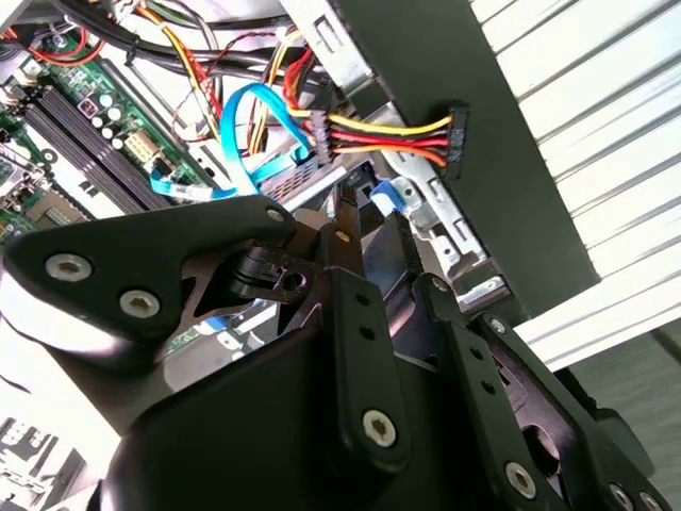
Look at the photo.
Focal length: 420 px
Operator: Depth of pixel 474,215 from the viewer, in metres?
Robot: 0.17 metres, roughly.
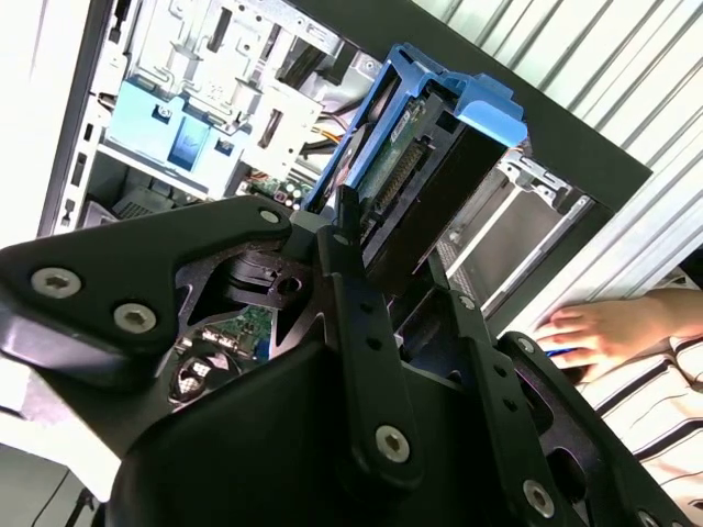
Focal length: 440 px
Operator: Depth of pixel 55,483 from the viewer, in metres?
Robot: 1.29 metres, roughly.
